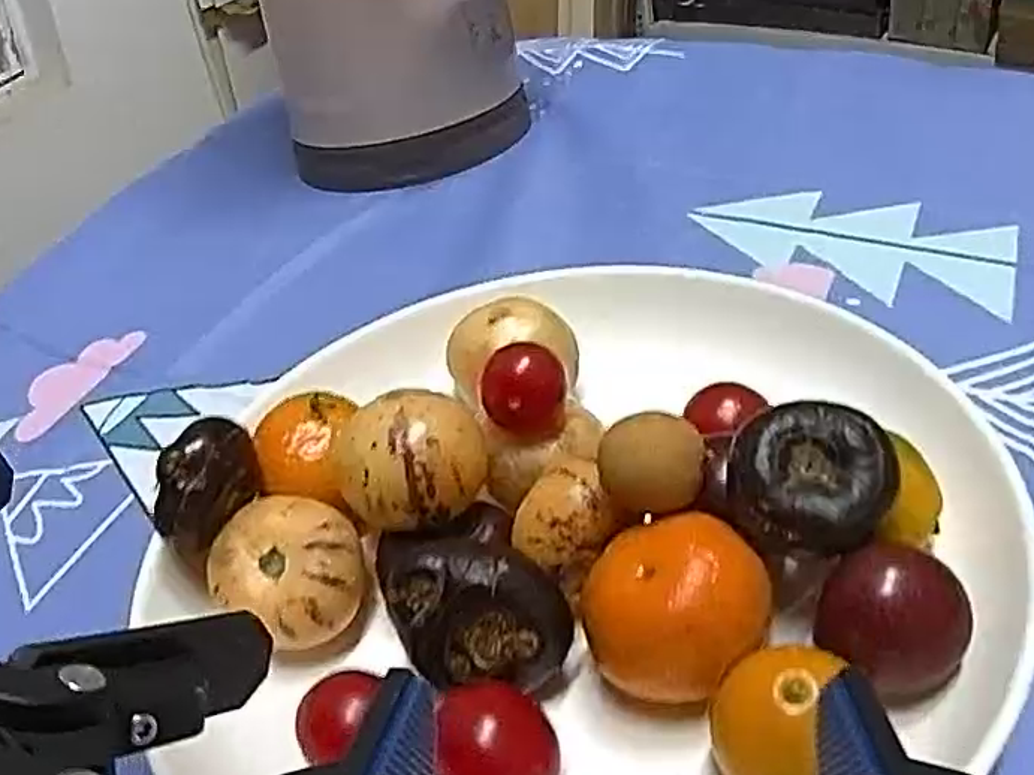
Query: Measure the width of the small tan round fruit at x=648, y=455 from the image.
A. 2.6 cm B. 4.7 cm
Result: A
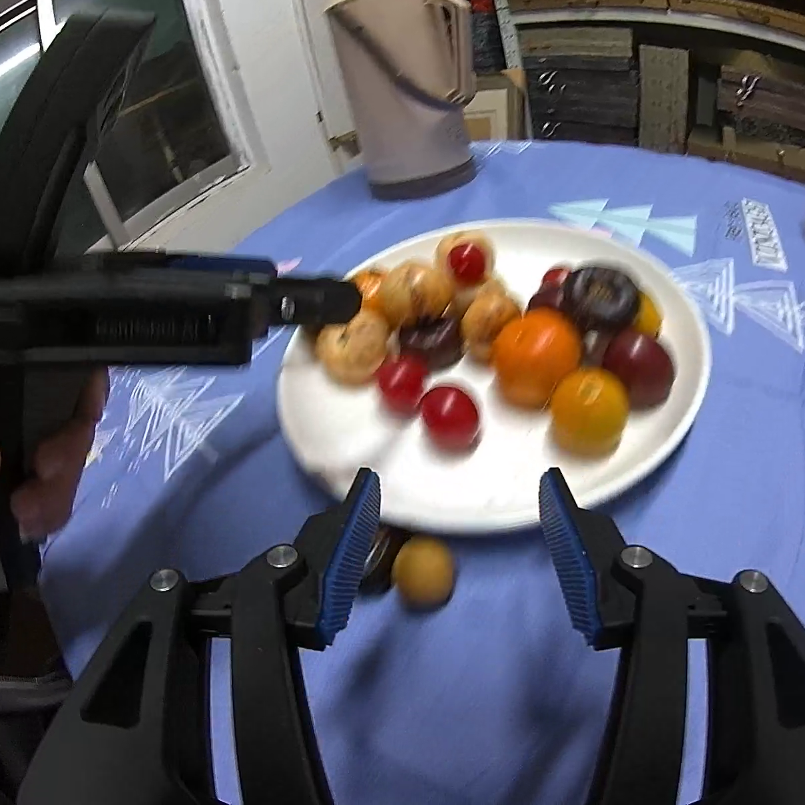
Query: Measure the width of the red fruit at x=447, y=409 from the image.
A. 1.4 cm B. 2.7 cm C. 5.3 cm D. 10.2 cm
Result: B
